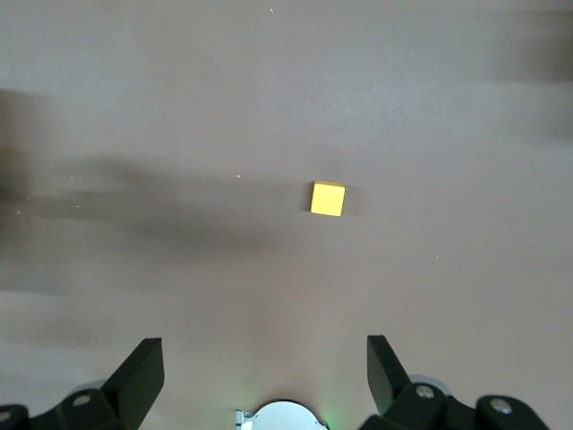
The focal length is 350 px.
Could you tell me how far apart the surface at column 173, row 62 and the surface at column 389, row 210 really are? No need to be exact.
45cm

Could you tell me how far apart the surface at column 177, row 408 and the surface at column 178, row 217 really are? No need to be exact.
44cm

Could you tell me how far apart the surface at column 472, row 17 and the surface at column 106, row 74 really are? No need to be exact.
60cm

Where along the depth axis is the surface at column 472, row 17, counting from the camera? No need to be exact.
53cm

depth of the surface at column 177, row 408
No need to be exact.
75cm

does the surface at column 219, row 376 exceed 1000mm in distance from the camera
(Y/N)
N

